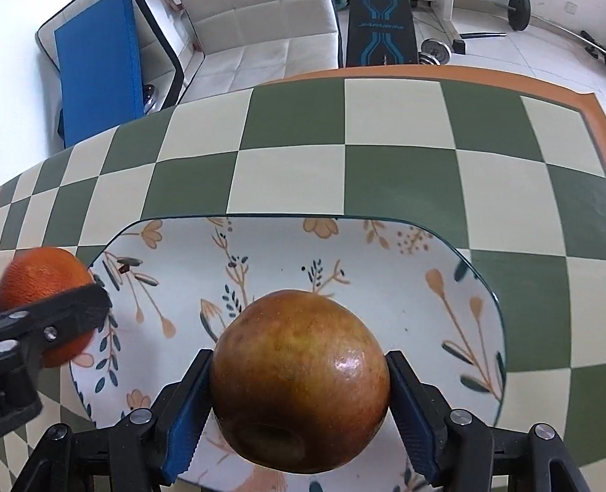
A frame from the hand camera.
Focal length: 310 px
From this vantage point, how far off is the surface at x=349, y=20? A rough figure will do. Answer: The depth is 1087 millimetres.
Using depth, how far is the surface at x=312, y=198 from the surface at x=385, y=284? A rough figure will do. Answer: The distance is about 74 millimetres.
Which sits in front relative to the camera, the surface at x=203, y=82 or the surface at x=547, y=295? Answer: The surface at x=547, y=295, I think.
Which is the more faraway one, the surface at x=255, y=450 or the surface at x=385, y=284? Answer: Farther: the surface at x=385, y=284
